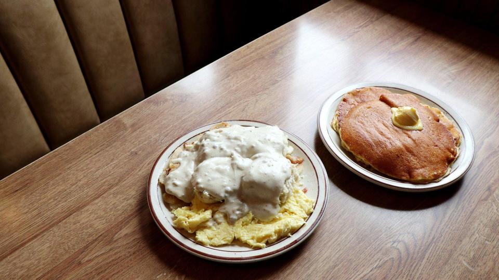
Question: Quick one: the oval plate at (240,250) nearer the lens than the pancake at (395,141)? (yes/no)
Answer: Yes

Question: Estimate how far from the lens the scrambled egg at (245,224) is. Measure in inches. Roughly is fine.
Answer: 27 in or so.

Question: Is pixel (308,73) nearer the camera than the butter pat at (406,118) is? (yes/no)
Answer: No

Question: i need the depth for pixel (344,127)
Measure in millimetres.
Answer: Looks like 825 mm.

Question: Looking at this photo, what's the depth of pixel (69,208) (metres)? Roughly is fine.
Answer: I'd estimate 0.75 m.

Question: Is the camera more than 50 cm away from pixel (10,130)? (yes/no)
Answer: Yes

